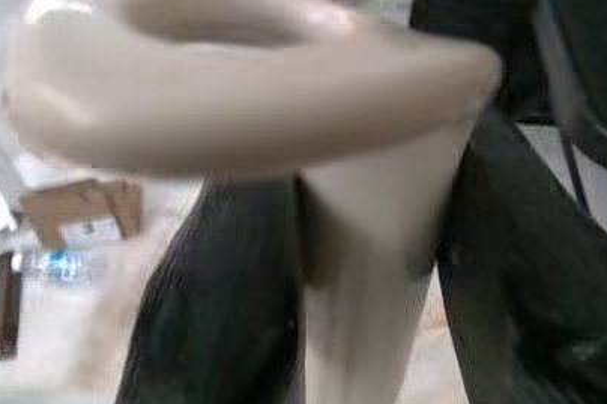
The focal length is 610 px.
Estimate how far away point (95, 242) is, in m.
0.973
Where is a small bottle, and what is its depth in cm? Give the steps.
Position in the image: (51, 265)
Edges: (21, 267), (101, 267)
Apparent size = 101 - 21 = 80 px
True size: about 12.5 cm
Distance = focal length * true size / apparent size = 610 * 12.5 / 80 = 95.3 cm
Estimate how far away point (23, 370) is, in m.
0.841
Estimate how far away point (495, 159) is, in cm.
7.2
